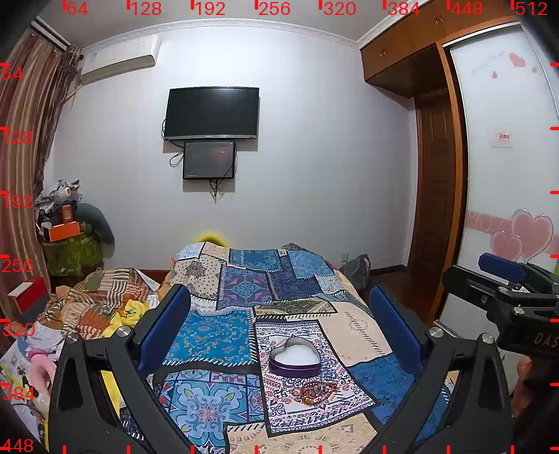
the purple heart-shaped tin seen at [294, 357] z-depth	36.8 cm.
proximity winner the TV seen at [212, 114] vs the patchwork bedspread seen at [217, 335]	The patchwork bedspread.
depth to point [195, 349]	38.7 cm.
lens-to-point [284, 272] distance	98.1 cm.
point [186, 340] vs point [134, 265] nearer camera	Point [186, 340].
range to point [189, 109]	136.4 cm.
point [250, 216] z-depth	171.8 cm.
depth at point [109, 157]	132.6 cm.
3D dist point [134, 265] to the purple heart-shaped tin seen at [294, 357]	176.2 cm.
